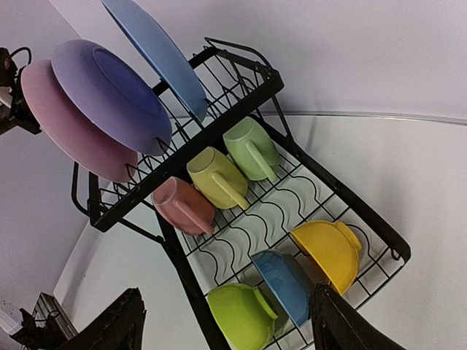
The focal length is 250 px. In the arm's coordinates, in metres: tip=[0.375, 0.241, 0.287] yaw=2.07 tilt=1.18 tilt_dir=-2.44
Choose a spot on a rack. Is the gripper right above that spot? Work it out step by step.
Rack: pixel (229, 251)
Going straight down, the gripper lands at: (319, 325)
Gap right in the picture: about -0.130 m
Gap up in the picture: about 0.142 m
Picture right, in the arm's axes = (cos(yaw), sin(yaw)) = (cos(2.07), sin(2.07)) = (-0.479, 0.878)
Picture up, in the arm's axes = (-sin(yaw), cos(yaw)) = (-0.878, -0.479)
Move = gap right * picture right + gap up * picture up = -0.130 * (-0.479, 0.878) + 0.142 * (-0.878, -0.479) = (-0.062, -0.182) m
Target = tip + move = (0.375, 0.241) + (-0.062, -0.182) = (0.313, 0.059) m
Length of the move = sqrt((-0.062)^2 + (-0.182)^2) = 0.192 m
Lined up (within 0.02 m)? 0.192 >= 0.02, so no
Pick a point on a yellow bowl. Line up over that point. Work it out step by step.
Yellow bowl: pixel (331, 243)
Going straight down, the gripper lands at: (319, 325)
Gap right in the picture: about 0.040 m
Gap up in the picture: about 0.084 m
Picture right, in the arm's axes = (cos(yaw), sin(yaw)) = (cos(2.07), sin(2.07)) = (-0.479, 0.878)
Picture up, in the arm's axes = (-sin(yaw), cos(yaw)) = (-0.878, -0.479)
Move = gap right * picture right + gap up * picture up = 0.040 * (-0.479, 0.878) + 0.084 * (-0.878, -0.479) = (-0.093, -0.005) m
Target = tip + move = (0.375, 0.241) + (-0.093, -0.005) = (0.282, 0.236) m
Length of the move = sqrt((-0.093)^2 + (-0.005)^2) = 0.093 m
Lined up before moving (within 0.02 m)? 0.093 >= 0.02, so no
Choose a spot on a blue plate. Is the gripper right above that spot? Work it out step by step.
Blue plate: pixel (144, 33)
Going straight down, the gripper lands at: (319, 325)
Gap right in the picture: about -0.042 m
Gap up in the picture: about 0.194 m
Picture right, in the arm's axes = (cos(yaw), sin(yaw)) = (cos(2.07), sin(2.07)) = (-0.479, 0.878)
Picture up, in the arm's axes = (-sin(yaw), cos(yaw)) = (-0.878, -0.479)
Move = gap right * picture right + gap up * picture up = -0.042 * (-0.479, 0.878) + 0.194 * (-0.878, -0.479) = (-0.150, -0.130) m
Target = tip + move = (0.375, 0.241) + (-0.150, -0.130) = (0.225, 0.111) m
Length of the move = sqrt((-0.150)^2 + (-0.130)^2) = 0.198 m
Lined up (within 0.02 m)? 0.198 >= 0.02, so no
